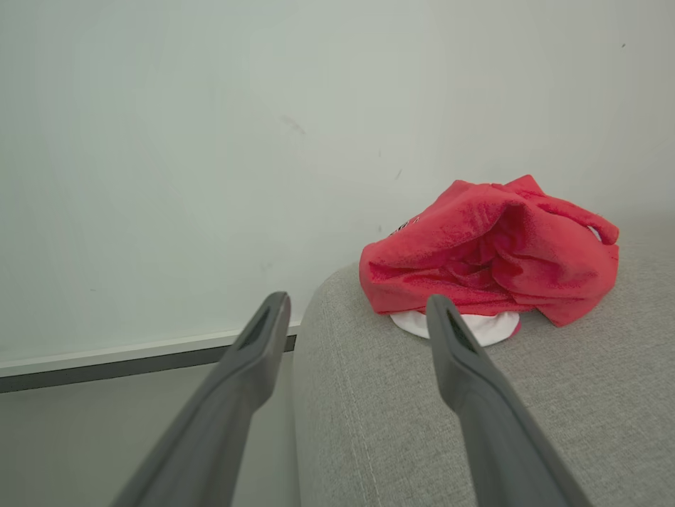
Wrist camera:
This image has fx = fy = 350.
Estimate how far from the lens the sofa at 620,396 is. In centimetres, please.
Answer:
17 centimeters
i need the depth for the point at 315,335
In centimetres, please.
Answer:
31 centimeters
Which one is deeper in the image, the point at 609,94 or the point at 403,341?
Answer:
the point at 609,94
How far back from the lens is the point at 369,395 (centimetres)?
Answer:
22 centimeters
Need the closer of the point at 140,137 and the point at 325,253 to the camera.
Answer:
the point at 140,137
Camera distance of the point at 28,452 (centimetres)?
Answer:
53 centimeters
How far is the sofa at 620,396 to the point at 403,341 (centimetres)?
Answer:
13 centimeters
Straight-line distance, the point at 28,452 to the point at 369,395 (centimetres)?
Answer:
62 centimeters
